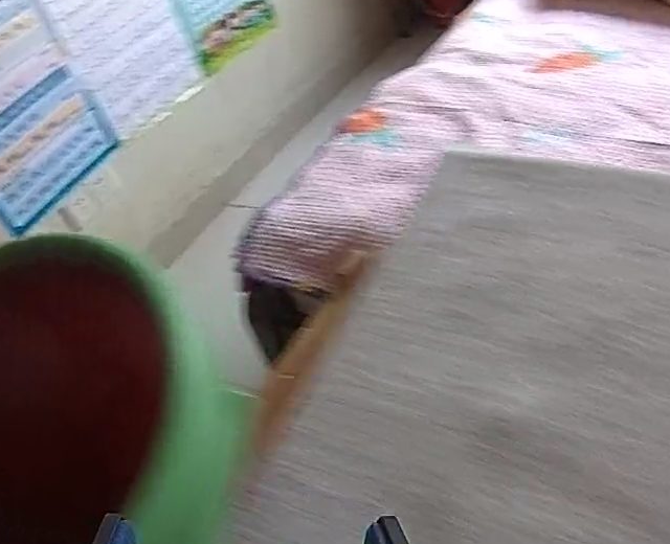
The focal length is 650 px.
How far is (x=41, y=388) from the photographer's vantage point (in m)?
0.33

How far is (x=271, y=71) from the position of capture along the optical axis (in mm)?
2043

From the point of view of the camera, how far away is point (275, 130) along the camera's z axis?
2.11 metres

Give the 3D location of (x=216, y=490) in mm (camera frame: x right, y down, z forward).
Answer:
(-38, 71, 200)

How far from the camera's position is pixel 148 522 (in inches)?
7.02

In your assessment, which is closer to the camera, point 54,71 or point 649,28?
point 649,28

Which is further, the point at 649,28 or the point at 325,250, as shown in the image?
the point at 649,28

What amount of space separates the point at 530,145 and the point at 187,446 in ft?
2.86

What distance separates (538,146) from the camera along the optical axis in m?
0.95

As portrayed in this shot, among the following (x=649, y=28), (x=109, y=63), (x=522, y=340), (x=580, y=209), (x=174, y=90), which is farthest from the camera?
(x=174, y=90)

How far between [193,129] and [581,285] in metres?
1.66

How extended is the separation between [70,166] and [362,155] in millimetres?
828

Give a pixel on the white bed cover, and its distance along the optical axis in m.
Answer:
(559, 405), 0.232 m

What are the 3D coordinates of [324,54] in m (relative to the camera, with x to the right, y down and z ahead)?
(-0.022, -0.793, 2.258)

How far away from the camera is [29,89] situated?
1341mm

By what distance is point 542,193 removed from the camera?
330 millimetres

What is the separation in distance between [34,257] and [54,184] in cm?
127.7

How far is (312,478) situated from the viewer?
234 millimetres
